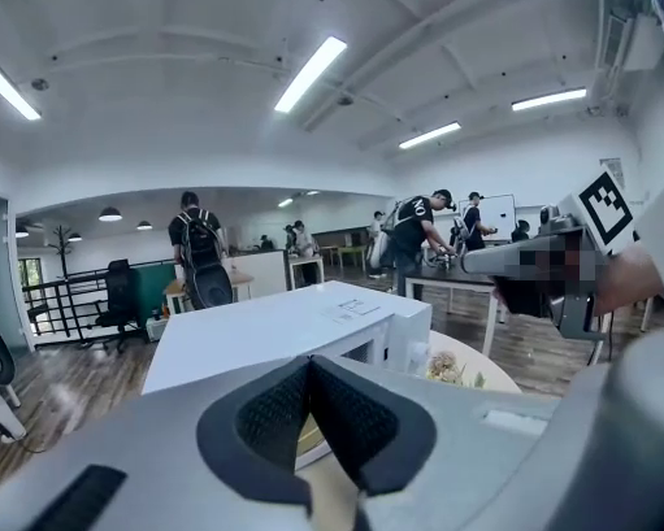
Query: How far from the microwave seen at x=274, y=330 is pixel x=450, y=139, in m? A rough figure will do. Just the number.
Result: 5.4
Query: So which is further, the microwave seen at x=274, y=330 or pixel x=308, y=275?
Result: pixel x=308, y=275
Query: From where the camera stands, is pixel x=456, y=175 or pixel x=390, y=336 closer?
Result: pixel x=390, y=336
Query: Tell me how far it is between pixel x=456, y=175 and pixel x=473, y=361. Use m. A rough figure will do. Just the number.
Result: 4.9
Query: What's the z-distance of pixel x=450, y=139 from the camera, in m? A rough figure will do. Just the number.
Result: 3.8
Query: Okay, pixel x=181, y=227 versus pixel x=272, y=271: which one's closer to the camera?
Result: pixel x=181, y=227
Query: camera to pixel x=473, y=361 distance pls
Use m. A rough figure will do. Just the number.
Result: 0.5
